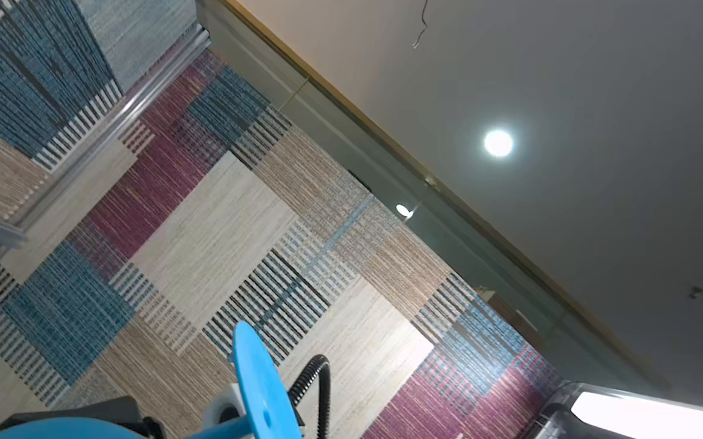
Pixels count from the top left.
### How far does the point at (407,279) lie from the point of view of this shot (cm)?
87.3

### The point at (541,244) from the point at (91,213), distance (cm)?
241.7

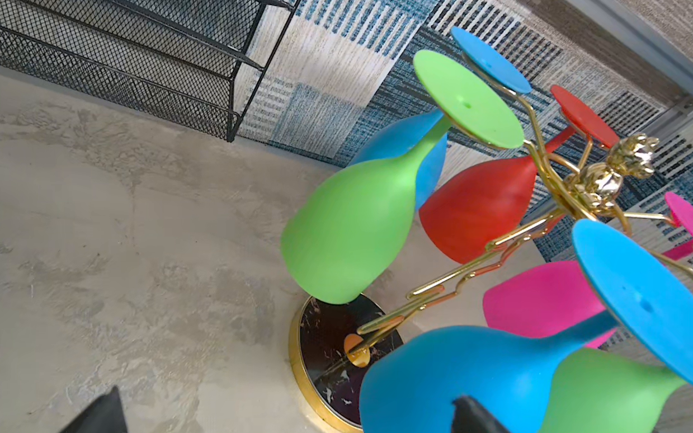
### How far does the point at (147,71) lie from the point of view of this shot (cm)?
45.9

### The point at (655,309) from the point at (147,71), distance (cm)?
52.6

